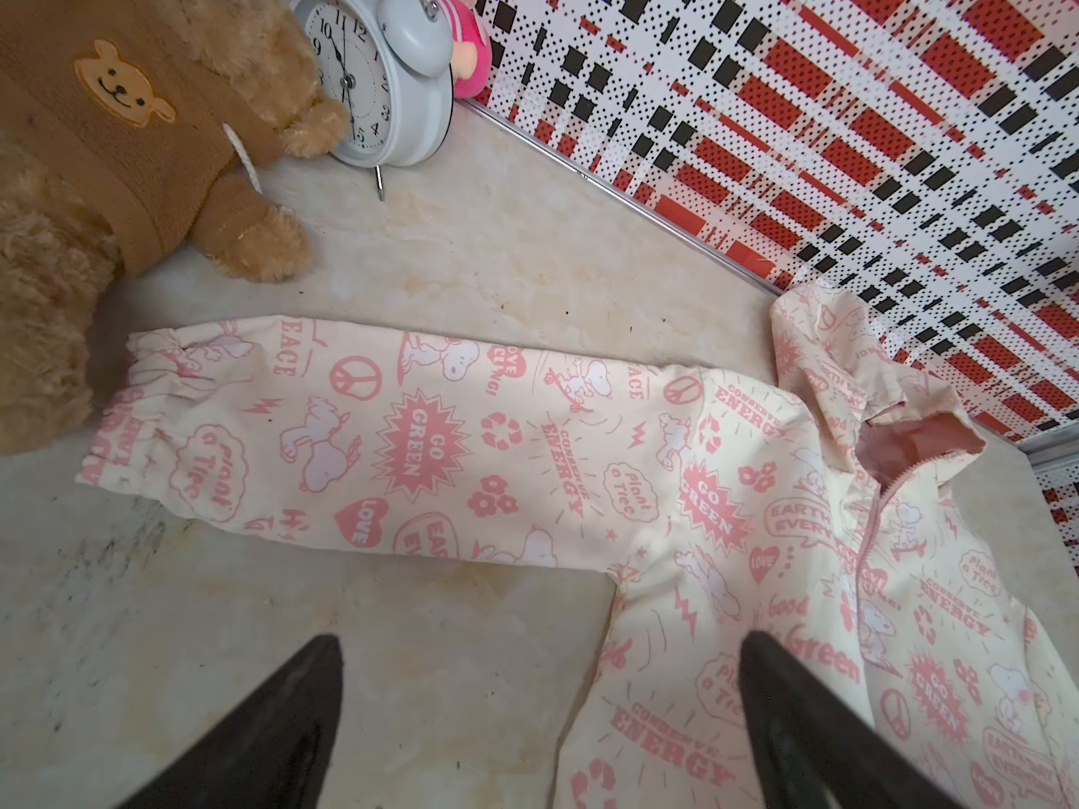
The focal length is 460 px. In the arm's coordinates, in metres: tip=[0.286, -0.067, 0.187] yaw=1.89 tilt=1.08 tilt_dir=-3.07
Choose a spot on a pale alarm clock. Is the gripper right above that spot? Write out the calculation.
Pale alarm clock: at (380, 43)
Where the gripper would land: (393, 683)
Offset right in the image ≈ -0.080 m
Offset up in the image ≈ 0.318 m
Image right, in the arm's axes = (cos(yaw), sin(yaw)) = (cos(1.89), sin(1.89)) = (-0.314, 0.949)
Image up, in the arm's axes = (-sin(yaw), cos(yaw)) = (-0.949, -0.314)
Move = offset right × image right + offset up × image up = -0.080 × (-0.314, 0.949) + 0.318 × (-0.949, -0.314) = (-0.277, -0.176) m
Target = tip + move = (0.286, -0.067) + (-0.277, -0.176) = (0.009, -0.243) m
Distance to move = √((-0.277)² + (-0.176)²) = 0.328 m
Lined up (within 0.02 m)? 0.328 ≥ 0.02, so no
